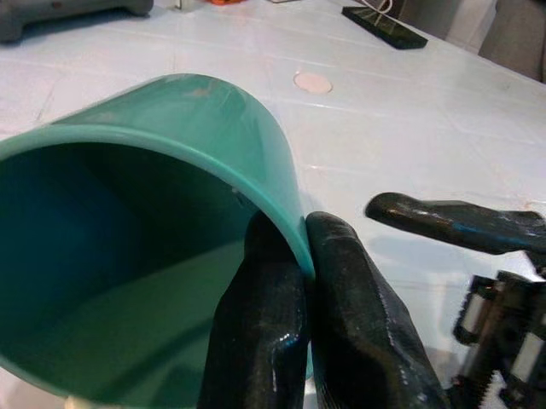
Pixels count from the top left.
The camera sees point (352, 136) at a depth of 359 mm.
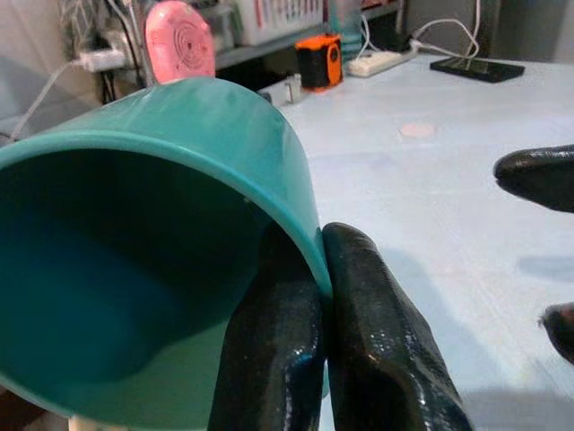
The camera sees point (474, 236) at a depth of 304 mm.
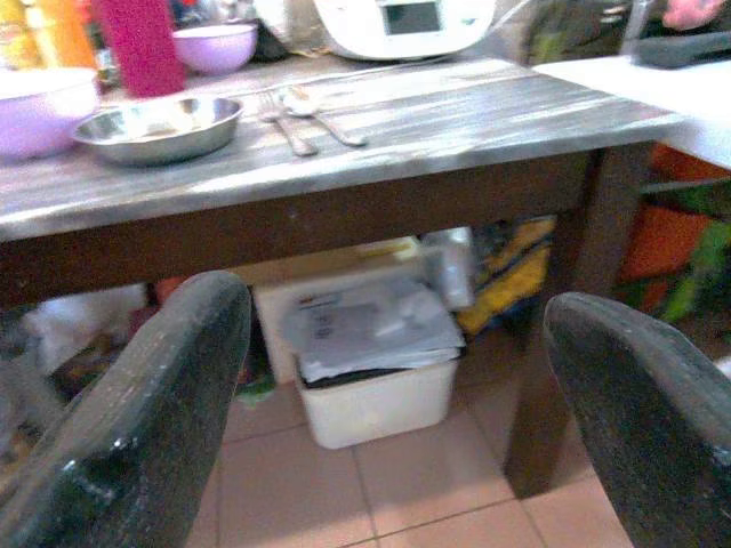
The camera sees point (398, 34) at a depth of 775 mm.
